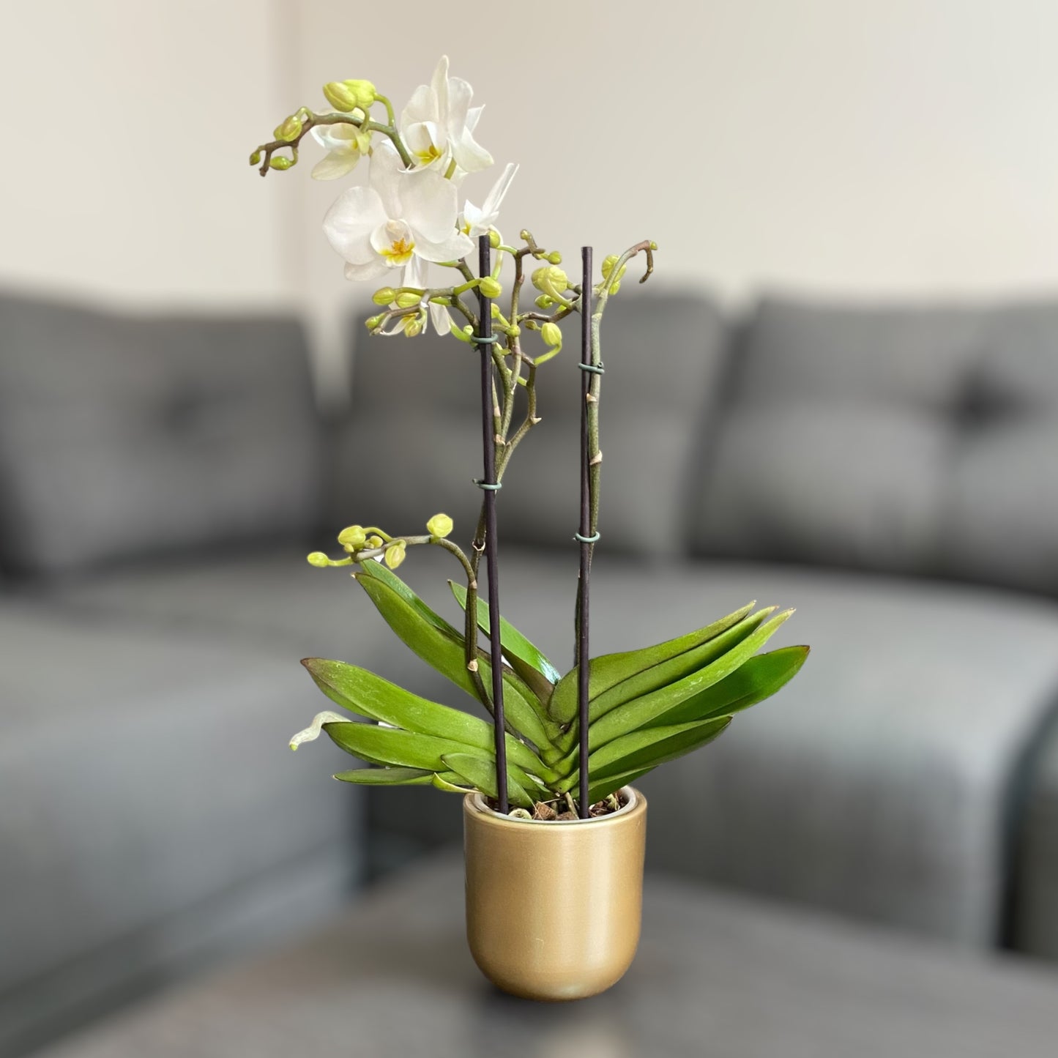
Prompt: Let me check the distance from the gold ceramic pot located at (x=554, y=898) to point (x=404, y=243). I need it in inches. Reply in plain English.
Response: Measured in 3D, the distance from the gold ceramic pot located at (x=554, y=898) to point (x=404, y=243) is 14.0 in.

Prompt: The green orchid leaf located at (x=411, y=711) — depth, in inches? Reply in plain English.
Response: The distance between the lens and the green orchid leaf located at (x=411, y=711) is 39.0 in.

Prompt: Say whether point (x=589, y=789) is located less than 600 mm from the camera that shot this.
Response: no

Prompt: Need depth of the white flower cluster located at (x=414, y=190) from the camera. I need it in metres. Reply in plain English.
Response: The distance from the camera to the white flower cluster located at (x=414, y=190) is 0.901 m.

